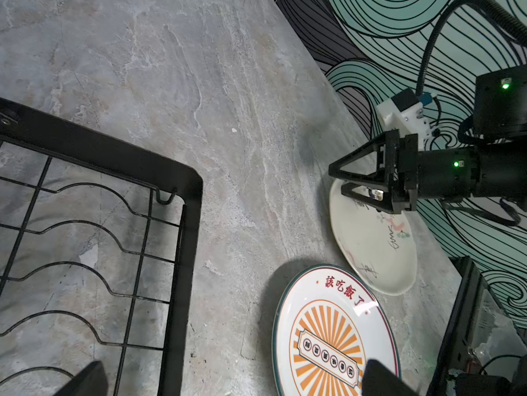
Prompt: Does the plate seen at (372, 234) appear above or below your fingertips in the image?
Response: above

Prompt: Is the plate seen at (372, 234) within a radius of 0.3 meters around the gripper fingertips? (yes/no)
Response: no

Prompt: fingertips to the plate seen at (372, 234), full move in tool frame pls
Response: 0.234 meters to the right, 0.140 meters down and 0.326 meters forward

